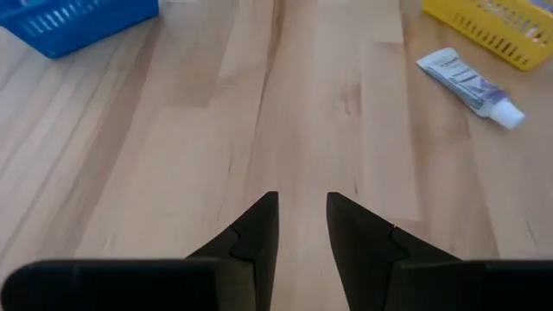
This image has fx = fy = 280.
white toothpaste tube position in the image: (471,86)
